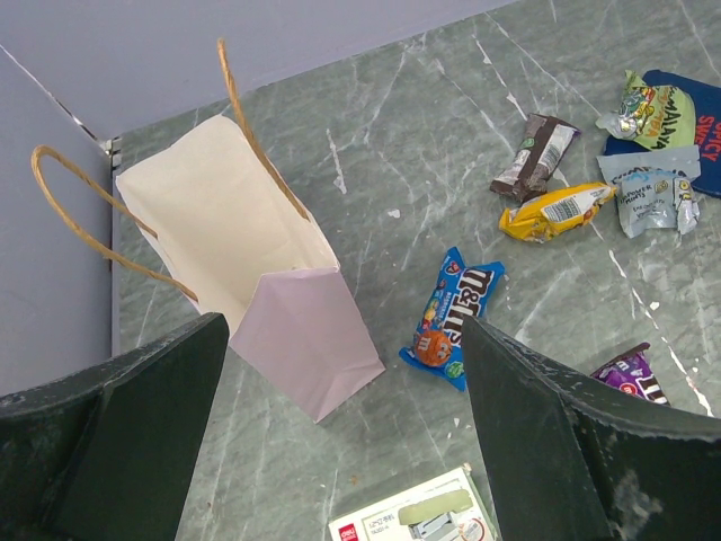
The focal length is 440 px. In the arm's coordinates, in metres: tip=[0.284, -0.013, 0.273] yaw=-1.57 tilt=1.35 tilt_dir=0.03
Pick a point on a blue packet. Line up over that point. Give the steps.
Blue packet: pixel (464, 287)
Spot straight below the gripper: (412, 435)
Error right in the picture ≈ 0.055 m
Error up in the picture ≈ 0.121 m
Picture right, in the arm's axes = (cos(yaw), sin(yaw)) = (cos(-1.57), sin(-1.57)) = (0.001, -1.000)
Picture up, in the arm's axes = (-sin(yaw), cos(yaw)) = (1.000, 0.001)
Move = error right × picture right + error up × picture up = 0.055 × (0.001, -1.000) + 0.121 × (1.000, 0.001) = (0.121, -0.055) m
Goal = tip + move = (0.284, -0.013) + (0.121, -0.055) = (0.405, -0.068) m
Length of the move = √(0.121² + (-0.055)²) = 0.133 m
Lined up already (within 0.02 m)? 0.133 ≥ 0.02, so no
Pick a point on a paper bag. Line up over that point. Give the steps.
Paper bag: pixel (241, 247)
Spot straight below the gripper: (412, 435)
Error right in the picture ≈ -0.142 m
Error up in the picture ≈ 0.154 m
Picture right, in the arm's axes = (cos(yaw), sin(yaw)) = (cos(-1.57), sin(-1.57)) = (0.001, -1.000)
Picture up, in the arm's axes = (-sin(yaw), cos(yaw)) = (1.000, 0.001)
Move = error right × picture right + error up × picture up = -0.142 × (0.001, -1.000) + 0.154 × (1.000, 0.001) = (0.154, 0.142) m
Goal = tip + move = (0.284, -0.013) + (0.154, 0.142) = (0.438, 0.129) m
Length of the move = √(0.154² + 0.142²) = 0.209 m
Lined up already (within 0.02 m)? 0.209 ≥ 0.02, so no
